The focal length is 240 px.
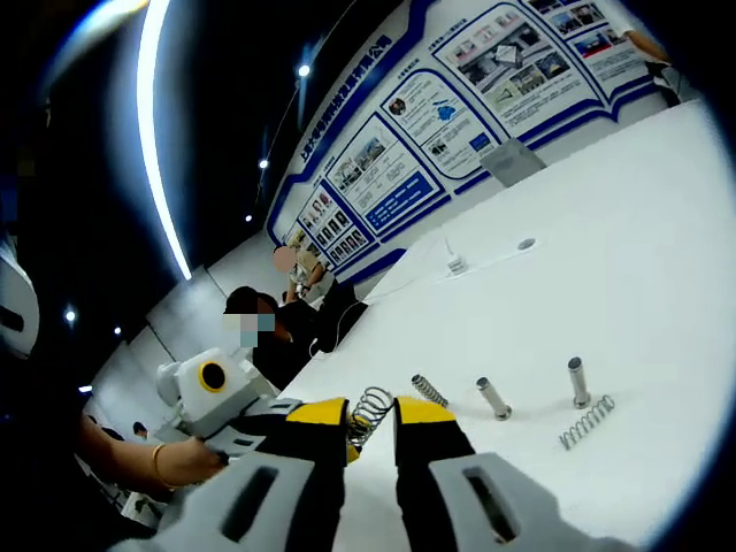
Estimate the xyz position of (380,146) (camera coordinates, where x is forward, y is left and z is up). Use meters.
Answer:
(2.230, -0.079, 1.434)

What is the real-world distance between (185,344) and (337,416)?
15.998 feet

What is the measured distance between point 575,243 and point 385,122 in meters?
2.31

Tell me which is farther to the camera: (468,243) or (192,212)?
(192,212)

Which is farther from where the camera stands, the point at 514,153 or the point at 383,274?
the point at 383,274

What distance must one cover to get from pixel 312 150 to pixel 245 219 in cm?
219.6

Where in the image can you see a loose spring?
(585, 423)

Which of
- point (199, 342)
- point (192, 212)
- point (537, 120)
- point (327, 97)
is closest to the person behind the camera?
point (537, 120)

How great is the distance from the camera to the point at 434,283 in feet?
1.98

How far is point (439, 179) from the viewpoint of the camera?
7.045 ft

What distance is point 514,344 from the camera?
25.0cm

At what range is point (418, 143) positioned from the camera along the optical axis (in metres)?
1.99

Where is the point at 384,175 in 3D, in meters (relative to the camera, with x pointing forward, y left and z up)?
(2.458, -0.133, 1.192)

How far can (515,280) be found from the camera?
13.87 inches

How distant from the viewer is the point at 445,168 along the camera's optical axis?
6.663ft

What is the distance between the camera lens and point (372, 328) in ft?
2.14

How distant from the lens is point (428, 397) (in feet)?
0.81

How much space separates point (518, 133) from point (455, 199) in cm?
93.9
